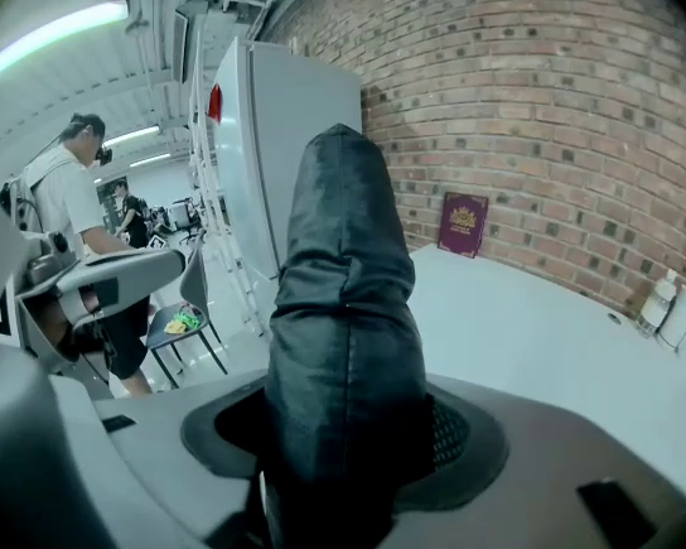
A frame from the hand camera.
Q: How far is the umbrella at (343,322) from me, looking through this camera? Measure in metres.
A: The distance from the camera to the umbrella at (343,322) comes out to 0.076 m.
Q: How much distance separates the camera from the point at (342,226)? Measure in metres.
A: Looking through the camera, the point at (342,226) is about 0.091 m away.
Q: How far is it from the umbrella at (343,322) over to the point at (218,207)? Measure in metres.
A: The umbrella at (343,322) and the point at (218,207) sit about 1.184 m from each other.
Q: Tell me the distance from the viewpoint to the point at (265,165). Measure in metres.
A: The distance from the camera to the point at (265,165) comes out to 0.562 m.
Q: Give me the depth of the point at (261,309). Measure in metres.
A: Relative to the camera, the point at (261,309) sits at a depth of 1.140 m.
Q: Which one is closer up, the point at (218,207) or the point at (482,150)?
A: In the comparison between the point at (218,207) and the point at (482,150), the closer to the camera is the point at (482,150).
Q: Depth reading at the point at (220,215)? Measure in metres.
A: Seen from the camera, the point at (220,215) lies at a depth of 0.961 m.
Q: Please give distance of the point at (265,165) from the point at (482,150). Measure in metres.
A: The estimated distance from the point at (482,150) to the point at (265,165) is 0.749 m.
